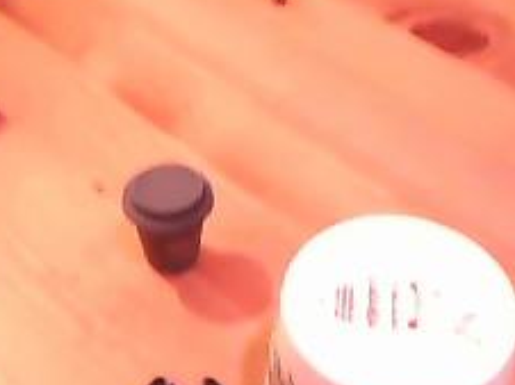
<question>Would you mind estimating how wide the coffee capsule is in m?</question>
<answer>Roughly 0.031 meters.</answer>
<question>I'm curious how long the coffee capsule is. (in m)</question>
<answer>0.047 meters or so.</answer>
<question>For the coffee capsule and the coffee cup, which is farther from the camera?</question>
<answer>My answer is the coffee capsule.</answer>
